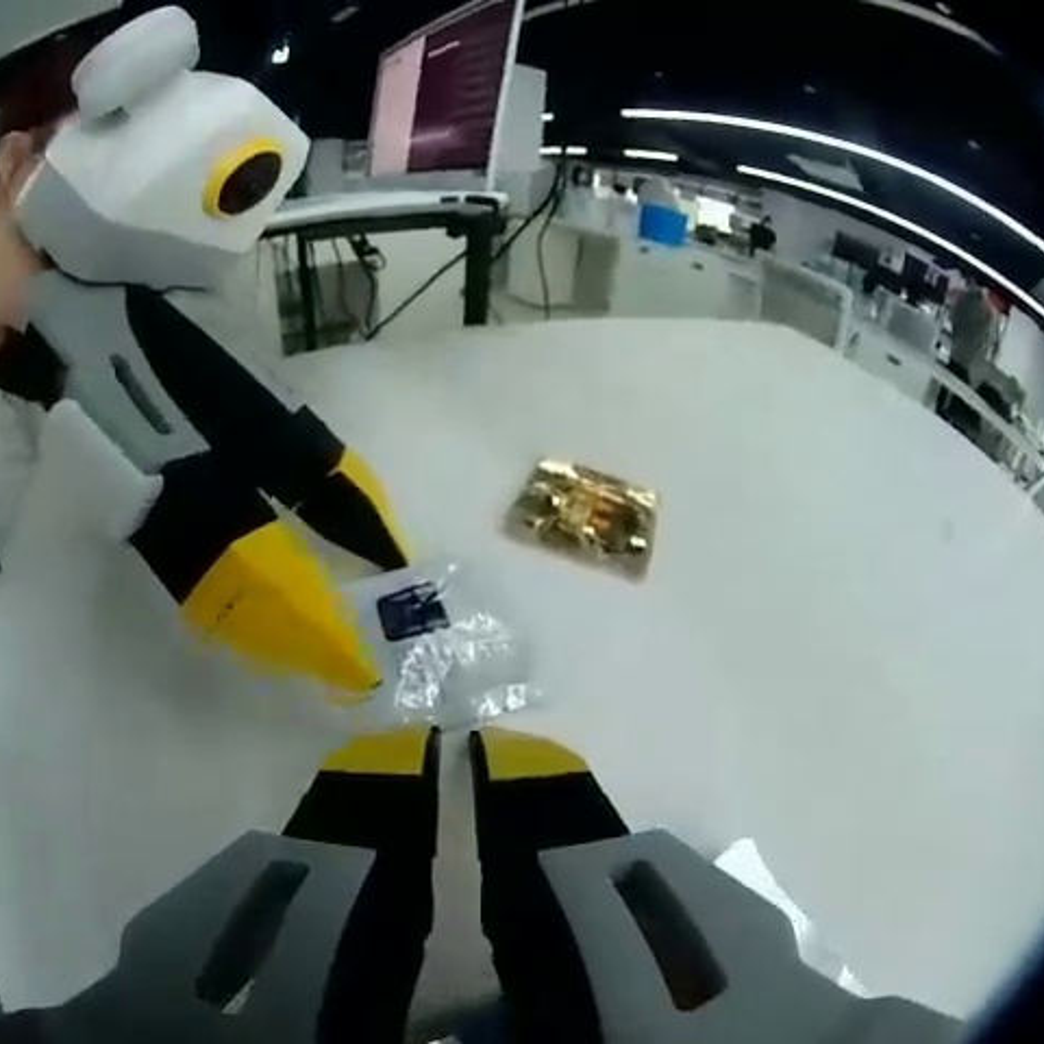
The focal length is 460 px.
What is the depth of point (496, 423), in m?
0.270
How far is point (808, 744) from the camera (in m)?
0.112
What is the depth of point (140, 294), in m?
0.098
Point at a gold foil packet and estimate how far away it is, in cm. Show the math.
Location: (581, 512)
Endpoints: (523, 493), (653, 537)
Size in pixels = sqrt((653 - 523)**2 + (537 - 493)**2) = 137 px
Physical size ~ 6.3 cm
Distance = focal length * physical size / size in pixels = 460 * 6.3 / 137 = 21.2 cm
